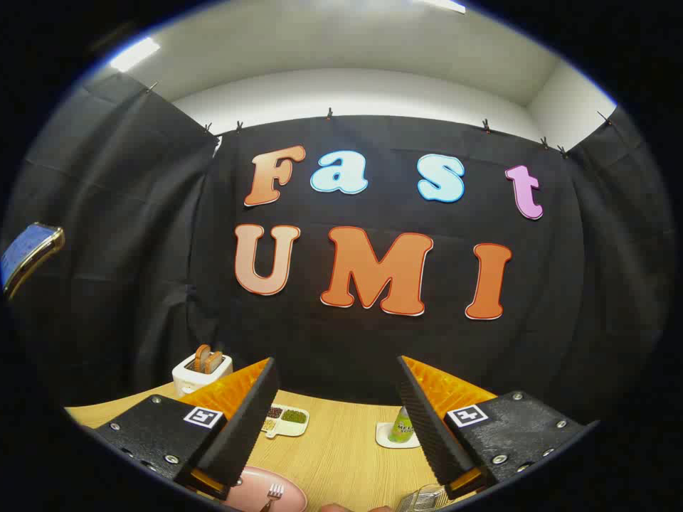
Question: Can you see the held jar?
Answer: no

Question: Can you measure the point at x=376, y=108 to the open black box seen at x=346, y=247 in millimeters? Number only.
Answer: open black box not visible

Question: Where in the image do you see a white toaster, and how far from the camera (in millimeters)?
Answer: x=201, y=369, 477 mm

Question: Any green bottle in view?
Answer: yes

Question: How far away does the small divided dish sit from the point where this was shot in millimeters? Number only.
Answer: 498

